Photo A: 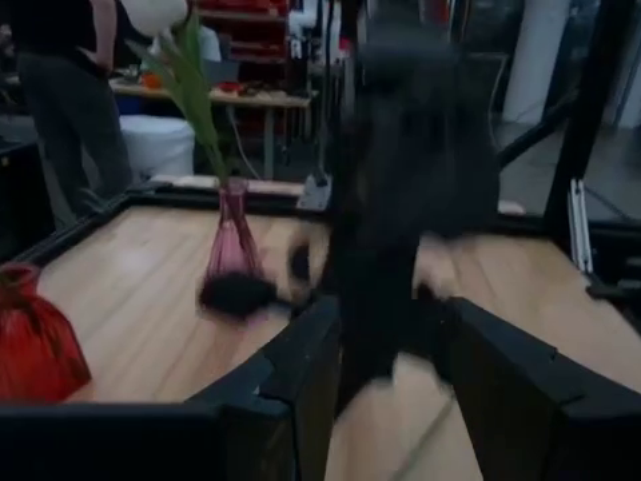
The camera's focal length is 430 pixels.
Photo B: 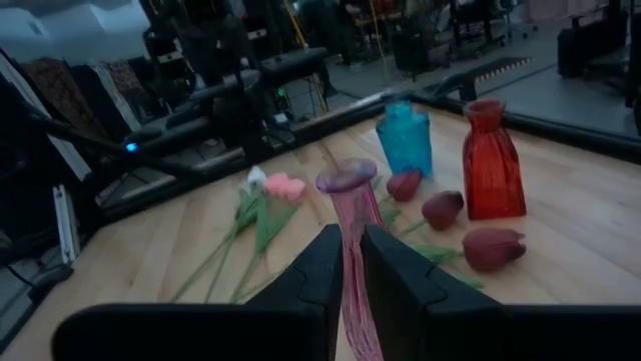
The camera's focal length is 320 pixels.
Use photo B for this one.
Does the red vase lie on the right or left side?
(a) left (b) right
b
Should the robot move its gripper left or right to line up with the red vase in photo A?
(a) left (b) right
a
